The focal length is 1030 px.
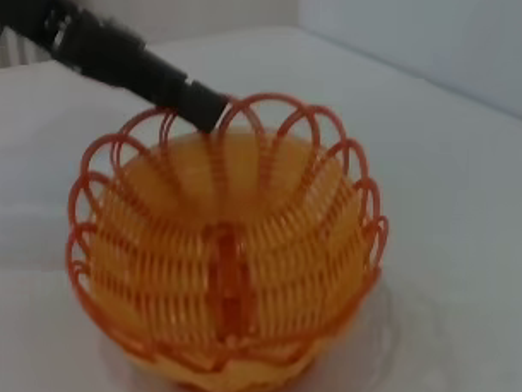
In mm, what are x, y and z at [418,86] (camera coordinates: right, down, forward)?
(107, -74, 718)

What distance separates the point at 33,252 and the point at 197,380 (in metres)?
0.17

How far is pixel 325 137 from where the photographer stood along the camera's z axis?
24.81 inches

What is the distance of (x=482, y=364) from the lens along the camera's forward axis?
39.0 centimetres

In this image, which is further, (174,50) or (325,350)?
(174,50)

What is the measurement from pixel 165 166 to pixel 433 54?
33.9 cm

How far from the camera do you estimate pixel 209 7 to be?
3.478ft

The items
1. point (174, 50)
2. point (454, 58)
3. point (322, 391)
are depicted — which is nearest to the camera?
point (322, 391)

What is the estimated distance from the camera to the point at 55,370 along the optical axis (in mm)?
394

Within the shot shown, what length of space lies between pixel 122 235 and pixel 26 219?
0.13 m

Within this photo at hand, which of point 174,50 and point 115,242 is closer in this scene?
point 115,242

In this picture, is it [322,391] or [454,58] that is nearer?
[322,391]

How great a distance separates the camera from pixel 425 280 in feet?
1.49

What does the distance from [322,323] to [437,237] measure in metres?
0.14

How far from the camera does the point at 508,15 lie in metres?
0.65

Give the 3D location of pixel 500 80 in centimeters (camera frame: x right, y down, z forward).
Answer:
(15.0, -7.1, 66.3)

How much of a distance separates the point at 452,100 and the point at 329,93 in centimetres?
8.2

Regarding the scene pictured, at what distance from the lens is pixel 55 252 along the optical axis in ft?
1.61

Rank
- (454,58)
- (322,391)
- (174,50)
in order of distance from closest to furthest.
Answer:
(322,391), (454,58), (174,50)

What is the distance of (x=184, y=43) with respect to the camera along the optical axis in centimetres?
84.0

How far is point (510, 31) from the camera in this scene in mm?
646

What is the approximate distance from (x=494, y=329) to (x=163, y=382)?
0.440 feet

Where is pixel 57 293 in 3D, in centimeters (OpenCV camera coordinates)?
(-9.0, 4.3, 45.3)
